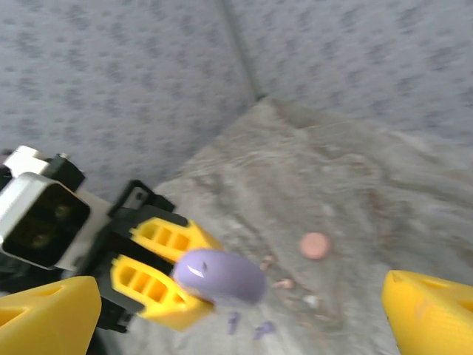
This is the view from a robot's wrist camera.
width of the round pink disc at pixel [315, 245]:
2.0 inches
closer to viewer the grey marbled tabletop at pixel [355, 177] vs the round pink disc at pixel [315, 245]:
the round pink disc
